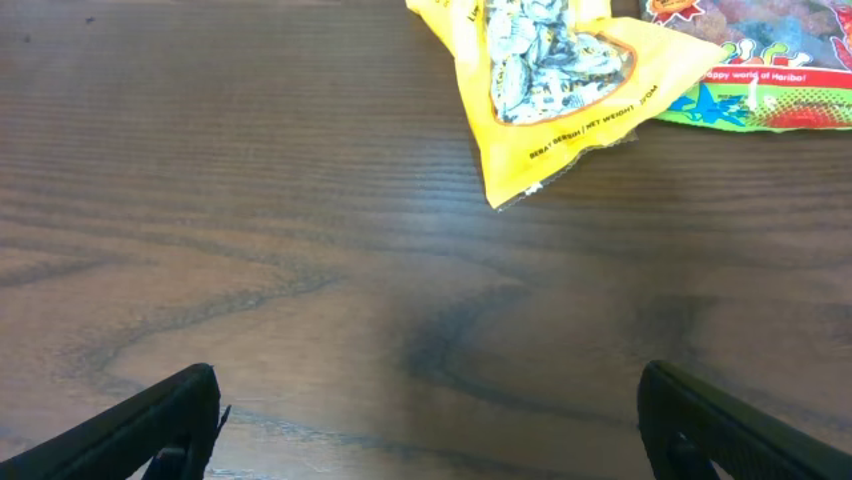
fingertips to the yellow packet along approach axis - 128 millimetres
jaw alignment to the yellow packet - 63 millimetres to the right and 59 millimetres up
